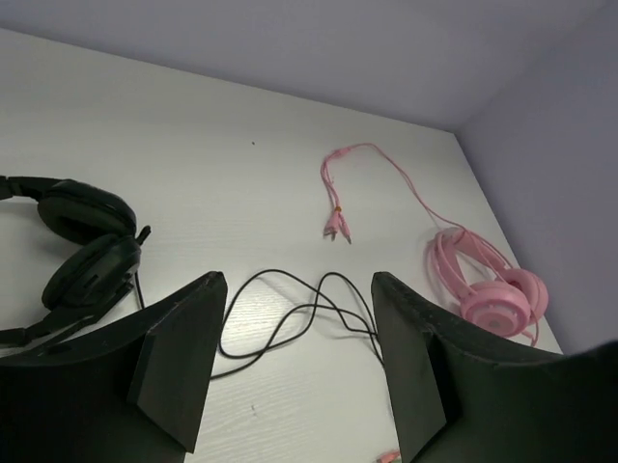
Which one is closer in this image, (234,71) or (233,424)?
(233,424)

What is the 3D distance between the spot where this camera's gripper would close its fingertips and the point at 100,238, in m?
0.275

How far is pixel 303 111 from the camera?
0.699 m

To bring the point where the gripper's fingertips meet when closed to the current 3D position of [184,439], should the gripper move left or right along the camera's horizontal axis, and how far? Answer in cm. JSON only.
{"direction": "left", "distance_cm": 2.9}

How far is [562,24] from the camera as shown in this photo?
73.7 cm

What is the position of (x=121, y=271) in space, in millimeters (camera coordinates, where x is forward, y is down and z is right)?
(351, 32, -178)

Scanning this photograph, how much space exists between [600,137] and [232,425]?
0.816 meters

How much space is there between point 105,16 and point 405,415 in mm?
607

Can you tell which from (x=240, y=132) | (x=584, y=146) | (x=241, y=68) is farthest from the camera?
(x=584, y=146)

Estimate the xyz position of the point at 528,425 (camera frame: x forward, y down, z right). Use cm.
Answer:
(4.6, 2.3, 2.7)

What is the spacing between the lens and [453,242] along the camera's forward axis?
2.309ft

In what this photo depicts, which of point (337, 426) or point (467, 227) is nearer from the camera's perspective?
point (337, 426)

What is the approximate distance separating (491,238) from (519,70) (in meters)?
0.378

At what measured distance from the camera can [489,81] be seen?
0.836 m

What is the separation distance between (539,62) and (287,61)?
0.564 metres

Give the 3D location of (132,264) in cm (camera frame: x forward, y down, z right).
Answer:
(36.1, 2.7, -17.2)

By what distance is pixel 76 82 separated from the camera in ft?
1.600

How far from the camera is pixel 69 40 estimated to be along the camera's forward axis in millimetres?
514

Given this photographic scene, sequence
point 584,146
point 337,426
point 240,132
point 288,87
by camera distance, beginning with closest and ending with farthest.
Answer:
point 337,426 < point 240,132 < point 288,87 < point 584,146

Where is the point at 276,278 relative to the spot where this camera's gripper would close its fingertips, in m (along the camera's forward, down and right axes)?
(0.354, 0.039, -0.041)

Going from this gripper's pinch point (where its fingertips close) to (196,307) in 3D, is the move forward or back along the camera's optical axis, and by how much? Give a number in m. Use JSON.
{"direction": "back", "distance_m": 0.037}

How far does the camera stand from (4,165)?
39.8 centimetres

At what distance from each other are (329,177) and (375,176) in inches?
4.49

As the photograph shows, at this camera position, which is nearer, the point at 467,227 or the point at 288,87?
the point at 288,87

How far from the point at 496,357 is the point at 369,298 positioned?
1.676ft

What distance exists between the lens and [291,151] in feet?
2.071

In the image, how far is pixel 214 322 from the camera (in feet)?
0.433
